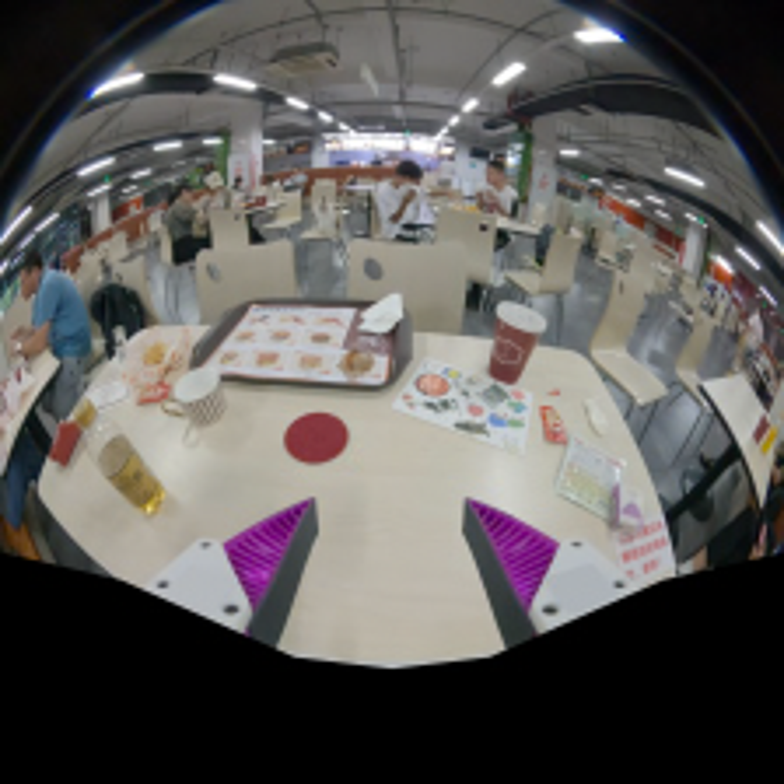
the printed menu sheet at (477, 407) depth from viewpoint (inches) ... 19
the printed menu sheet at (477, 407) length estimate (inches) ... 8
